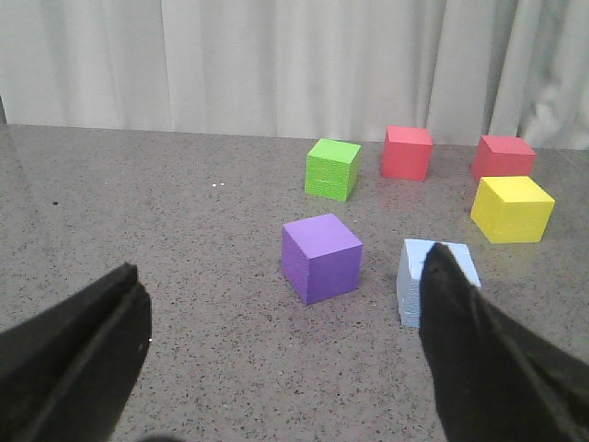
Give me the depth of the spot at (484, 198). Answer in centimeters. 55.9 centimeters
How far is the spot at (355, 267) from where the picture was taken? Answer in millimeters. 451 millimeters
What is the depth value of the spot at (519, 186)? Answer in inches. 21.6 inches
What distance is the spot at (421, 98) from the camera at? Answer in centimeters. 76.6 centimeters
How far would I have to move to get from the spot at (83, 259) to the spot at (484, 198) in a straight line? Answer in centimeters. 47.4 centimeters
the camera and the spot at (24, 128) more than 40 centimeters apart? Yes
